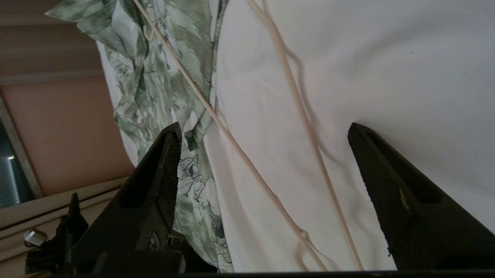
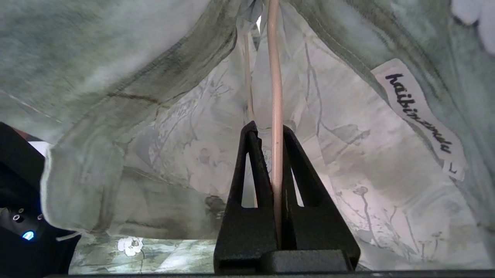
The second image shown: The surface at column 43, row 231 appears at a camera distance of 14.2 inches.
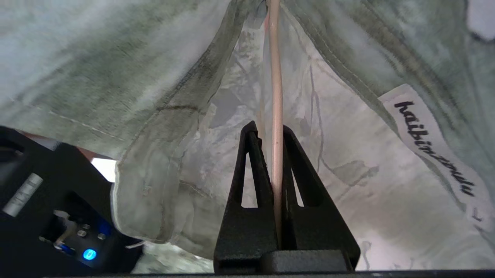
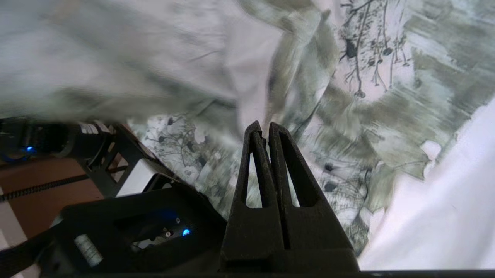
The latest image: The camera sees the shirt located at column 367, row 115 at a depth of 11.1 inches.
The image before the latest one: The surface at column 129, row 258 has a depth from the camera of 15.9 inches.
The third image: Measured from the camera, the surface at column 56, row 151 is 11.0 inches away.
